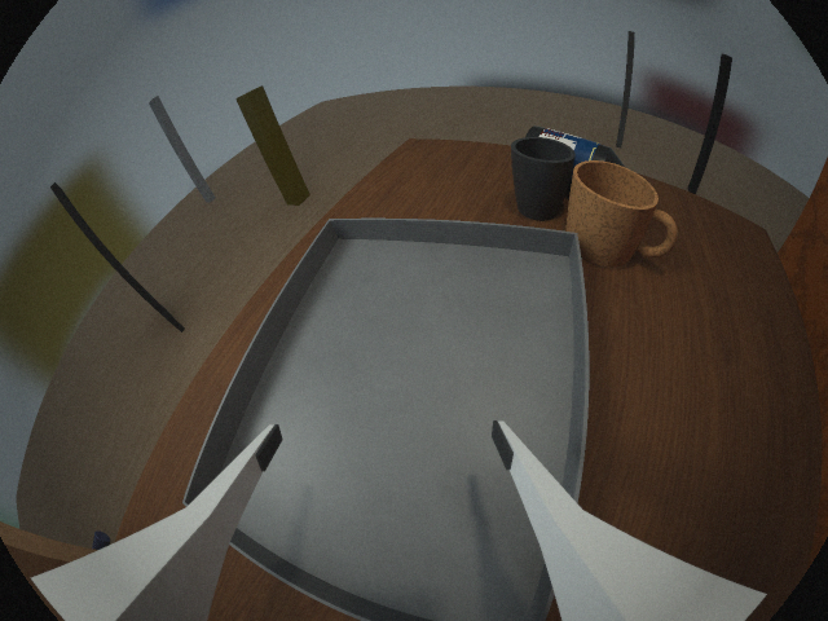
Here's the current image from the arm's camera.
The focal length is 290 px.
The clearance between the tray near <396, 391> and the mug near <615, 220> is 6mm.
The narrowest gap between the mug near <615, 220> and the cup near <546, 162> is 5mm.
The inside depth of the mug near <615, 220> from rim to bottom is 62mm.
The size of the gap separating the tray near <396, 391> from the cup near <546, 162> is 43mm.
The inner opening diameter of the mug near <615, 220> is 71mm.
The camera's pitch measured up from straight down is 37 degrees.
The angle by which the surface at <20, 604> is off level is 90 degrees.
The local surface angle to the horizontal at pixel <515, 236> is 90 degrees.
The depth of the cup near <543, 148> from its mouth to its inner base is 67mm.
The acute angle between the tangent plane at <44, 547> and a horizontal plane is 90 degrees.
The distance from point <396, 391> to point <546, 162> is 218mm.
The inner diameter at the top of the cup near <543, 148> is 53mm.
